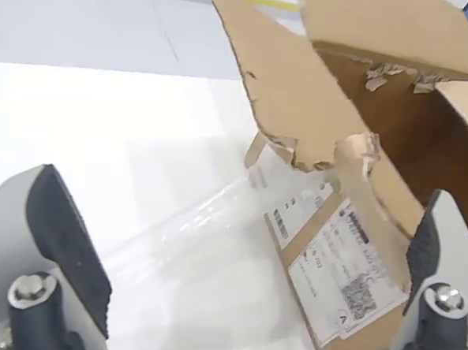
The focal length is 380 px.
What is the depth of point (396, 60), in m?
0.382
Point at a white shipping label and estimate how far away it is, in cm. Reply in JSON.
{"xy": [340, 278], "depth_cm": 29.7}
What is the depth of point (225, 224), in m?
0.376
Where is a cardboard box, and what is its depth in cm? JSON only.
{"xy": [389, 98], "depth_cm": 41.9}
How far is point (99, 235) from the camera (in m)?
0.319
